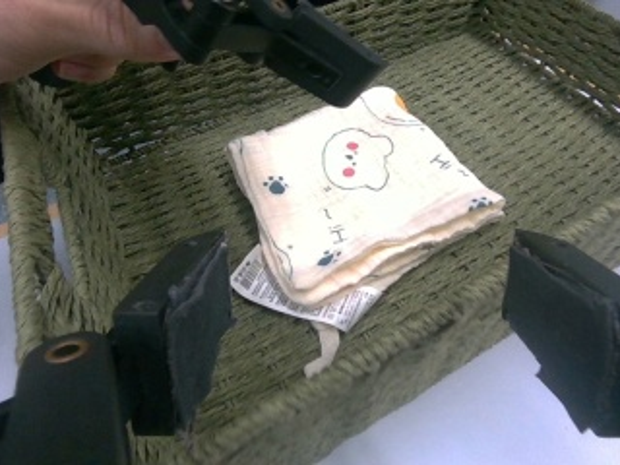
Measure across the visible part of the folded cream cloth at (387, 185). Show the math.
Real size ≈ 13.9 cm
Endpoints: (259, 233), (457, 159)
Apparent size = sqrt((457 - 259)^2 + (233 - 159)^2) = 211 px
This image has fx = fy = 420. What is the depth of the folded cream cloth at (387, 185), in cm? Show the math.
Depth = focal length * real size / apparent size = 420 * 13.9 / 211 = 27.7 cm
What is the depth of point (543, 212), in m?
0.280
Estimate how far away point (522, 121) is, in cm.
33.5
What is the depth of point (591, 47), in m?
0.320
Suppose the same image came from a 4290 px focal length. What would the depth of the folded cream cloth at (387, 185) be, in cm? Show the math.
Depth = focal length * real size / apparent size = 4290 * 13.9 / 211 = 282.6 cm
